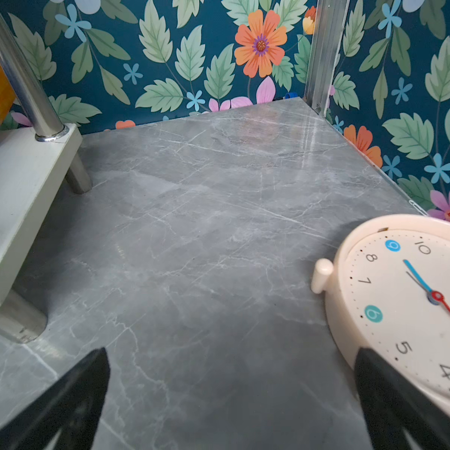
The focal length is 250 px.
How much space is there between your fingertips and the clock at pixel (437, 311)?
My estimate: 14.0 cm.
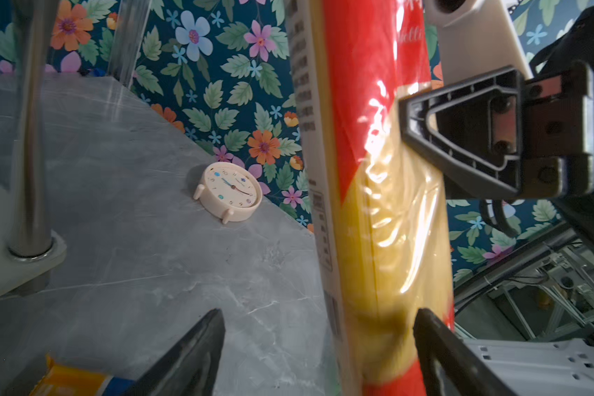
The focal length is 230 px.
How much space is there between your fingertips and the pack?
My estimate: 5.4 cm.
